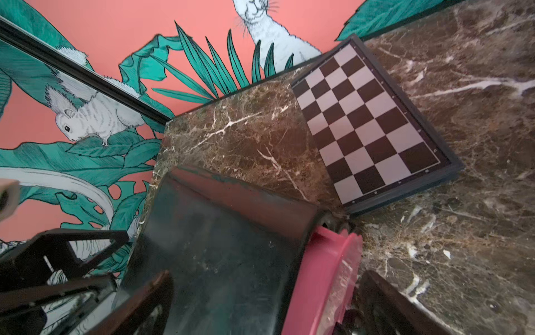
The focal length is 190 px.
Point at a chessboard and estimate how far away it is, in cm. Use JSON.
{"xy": [385, 154], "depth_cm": 23.4}
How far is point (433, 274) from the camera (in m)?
0.207
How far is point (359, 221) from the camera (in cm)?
26.2
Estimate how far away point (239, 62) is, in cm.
46.5
